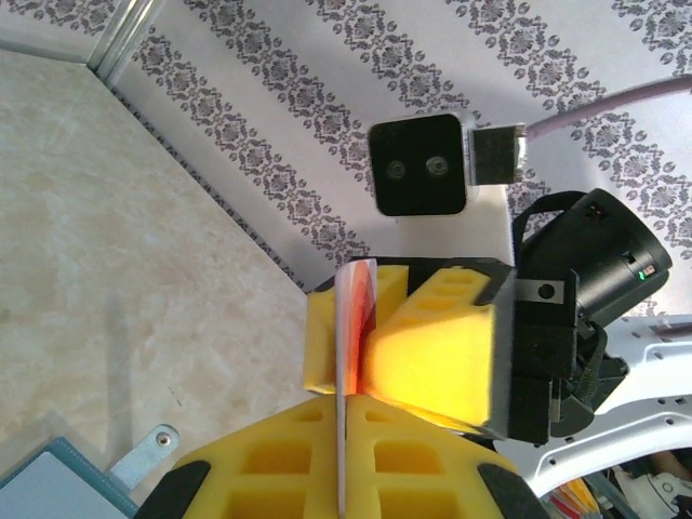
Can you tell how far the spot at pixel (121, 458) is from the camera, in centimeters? 31.4 centimeters
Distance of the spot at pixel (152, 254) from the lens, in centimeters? 48.9 centimeters
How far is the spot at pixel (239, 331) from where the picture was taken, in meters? 0.509 meters
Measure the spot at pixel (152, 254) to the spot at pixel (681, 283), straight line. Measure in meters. 0.731 meters
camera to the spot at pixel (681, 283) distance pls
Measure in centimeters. 61.7 centimeters
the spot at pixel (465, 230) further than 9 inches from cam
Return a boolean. false
